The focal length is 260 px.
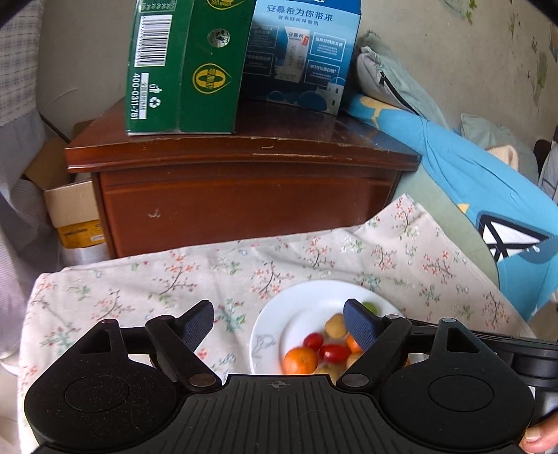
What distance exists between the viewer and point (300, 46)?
1.306 ft

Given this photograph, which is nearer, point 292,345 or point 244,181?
point 292,345

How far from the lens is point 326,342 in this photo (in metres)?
0.270

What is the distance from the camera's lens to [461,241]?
31.8cm

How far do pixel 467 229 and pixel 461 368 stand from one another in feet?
1.105

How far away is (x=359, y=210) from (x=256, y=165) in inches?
8.09

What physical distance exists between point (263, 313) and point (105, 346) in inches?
8.29

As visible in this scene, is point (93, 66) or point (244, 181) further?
point (93, 66)

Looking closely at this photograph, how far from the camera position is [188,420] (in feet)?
0.148

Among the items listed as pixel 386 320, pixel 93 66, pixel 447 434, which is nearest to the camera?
pixel 447 434

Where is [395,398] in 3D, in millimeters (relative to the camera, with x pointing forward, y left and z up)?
(51, -28, -38)

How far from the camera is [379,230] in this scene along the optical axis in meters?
0.423

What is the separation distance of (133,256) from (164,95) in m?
0.208

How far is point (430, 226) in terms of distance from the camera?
14.30 inches

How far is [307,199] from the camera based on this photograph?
360 mm

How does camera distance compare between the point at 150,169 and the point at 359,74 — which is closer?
the point at 150,169

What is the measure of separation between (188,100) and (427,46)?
929mm

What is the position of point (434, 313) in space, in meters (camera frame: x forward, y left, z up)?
(0.331, -0.231, -0.107)

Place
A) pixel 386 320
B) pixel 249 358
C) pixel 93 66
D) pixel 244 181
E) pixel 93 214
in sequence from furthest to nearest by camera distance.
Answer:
pixel 93 66 → pixel 93 214 → pixel 244 181 → pixel 249 358 → pixel 386 320

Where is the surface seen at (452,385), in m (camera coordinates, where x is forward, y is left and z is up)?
(0.050, -0.046, -0.038)

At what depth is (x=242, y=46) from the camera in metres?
0.192

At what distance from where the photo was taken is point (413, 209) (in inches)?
14.28

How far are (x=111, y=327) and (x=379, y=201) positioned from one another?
1.396 ft
